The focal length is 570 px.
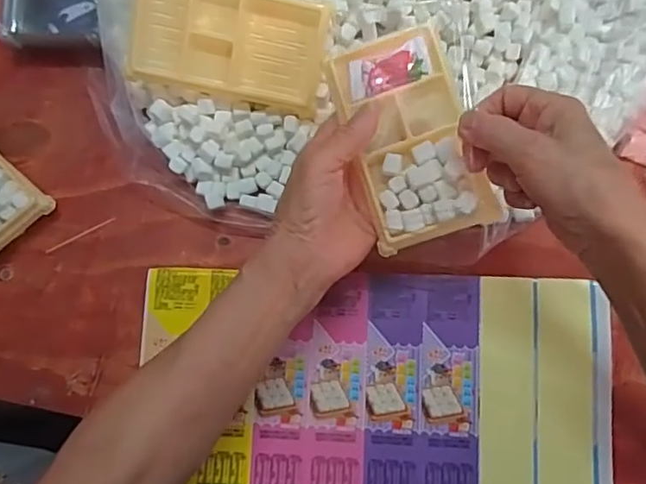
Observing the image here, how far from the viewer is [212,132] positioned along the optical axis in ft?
1.40

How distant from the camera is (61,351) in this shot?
1.398 feet

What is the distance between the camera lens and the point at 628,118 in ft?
1.36

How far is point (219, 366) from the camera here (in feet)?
1.06

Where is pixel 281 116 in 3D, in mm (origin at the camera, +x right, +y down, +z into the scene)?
(-31, -95, 429)

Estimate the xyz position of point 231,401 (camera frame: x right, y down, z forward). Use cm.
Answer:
(-5.4, 9.5, 33.8)

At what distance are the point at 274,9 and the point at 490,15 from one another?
0.551 ft

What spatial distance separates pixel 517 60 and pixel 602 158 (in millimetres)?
173

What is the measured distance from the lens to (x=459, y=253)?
0.42 metres

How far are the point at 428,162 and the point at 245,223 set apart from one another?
0.15 metres

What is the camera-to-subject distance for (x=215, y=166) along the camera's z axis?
0.42 m

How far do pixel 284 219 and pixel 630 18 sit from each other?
1.001ft

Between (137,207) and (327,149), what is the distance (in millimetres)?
186

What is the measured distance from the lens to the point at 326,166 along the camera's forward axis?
0.33 metres

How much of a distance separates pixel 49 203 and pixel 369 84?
25.2cm

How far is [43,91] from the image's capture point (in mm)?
457

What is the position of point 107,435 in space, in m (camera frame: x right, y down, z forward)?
(-0.119, 0.107, 0.314)

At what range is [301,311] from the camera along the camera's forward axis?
346 mm
